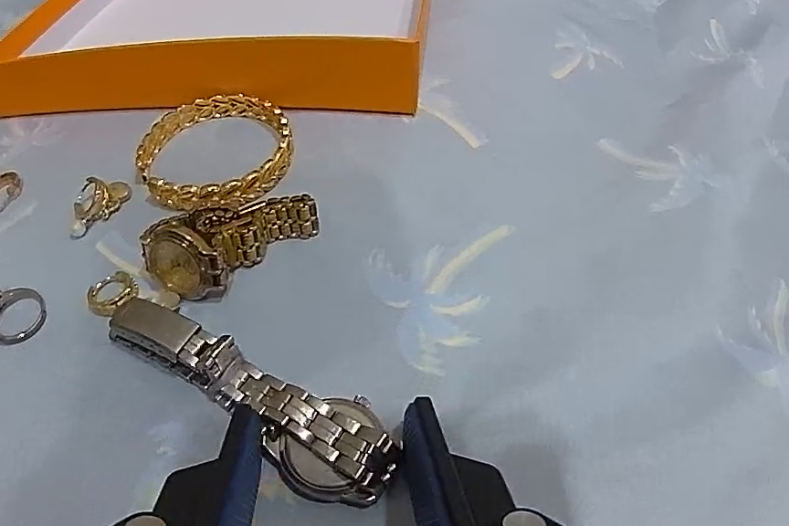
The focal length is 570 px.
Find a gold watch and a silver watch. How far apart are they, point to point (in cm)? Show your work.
Gold watch: at (190, 252), depth ≈ 14.7 cm
Silver watch: at (331, 450), depth ≈ 11.5 cm
Gap in the image plane ≈ 5.7 cm
Depth gap = 14.7 - 11.5 = 3.2 cm
Total distance = sqrt(gap in the image plane^2 + depth gap^2) = sqrt(5.7^2 + 3.2^2) = 6.5 cm
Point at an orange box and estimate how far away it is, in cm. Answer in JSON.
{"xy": [301, 9], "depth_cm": 27.2}
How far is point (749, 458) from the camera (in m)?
0.110
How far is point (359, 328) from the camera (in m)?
0.147
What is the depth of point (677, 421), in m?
0.119
